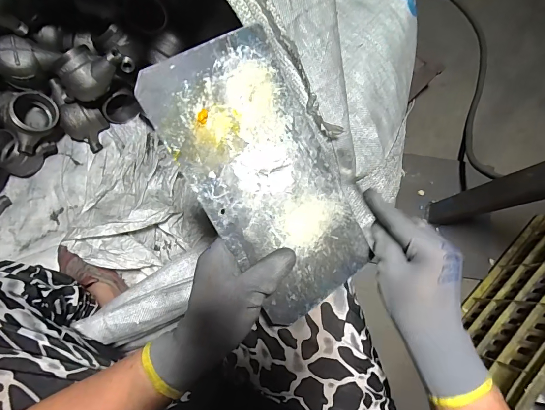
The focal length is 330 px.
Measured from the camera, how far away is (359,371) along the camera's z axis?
325mm

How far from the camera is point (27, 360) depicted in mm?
311

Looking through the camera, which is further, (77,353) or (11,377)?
(77,353)

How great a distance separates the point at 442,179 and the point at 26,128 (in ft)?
3.185

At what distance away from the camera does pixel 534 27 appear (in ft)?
3.110

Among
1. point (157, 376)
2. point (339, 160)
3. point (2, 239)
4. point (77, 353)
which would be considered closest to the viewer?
point (157, 376)

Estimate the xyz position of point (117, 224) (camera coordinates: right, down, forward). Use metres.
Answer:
(-0.297, 0.037, 0.625)

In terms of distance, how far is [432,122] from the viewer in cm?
88.8

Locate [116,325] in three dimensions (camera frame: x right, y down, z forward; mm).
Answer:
(-203, 157, 425)

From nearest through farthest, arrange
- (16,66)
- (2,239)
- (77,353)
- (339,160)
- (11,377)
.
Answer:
(11,377)
(77,353)
(339,160)
(16,66)
(2,239)

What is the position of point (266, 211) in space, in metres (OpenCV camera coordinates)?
(-0.005, 0.006, 0.275)

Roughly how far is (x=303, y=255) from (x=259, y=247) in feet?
0.140

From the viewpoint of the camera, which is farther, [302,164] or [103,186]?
[103,186]

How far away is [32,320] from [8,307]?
26mm

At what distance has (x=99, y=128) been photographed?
0.747m

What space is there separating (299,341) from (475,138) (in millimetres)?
840

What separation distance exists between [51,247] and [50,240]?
0.063ft

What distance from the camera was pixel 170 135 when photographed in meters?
0.242

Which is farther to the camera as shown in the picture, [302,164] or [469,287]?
[469,287]

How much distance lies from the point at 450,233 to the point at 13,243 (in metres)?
1.038

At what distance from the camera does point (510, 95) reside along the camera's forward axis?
0.889m

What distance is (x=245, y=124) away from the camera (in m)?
0.266

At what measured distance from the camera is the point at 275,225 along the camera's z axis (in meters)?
0.279
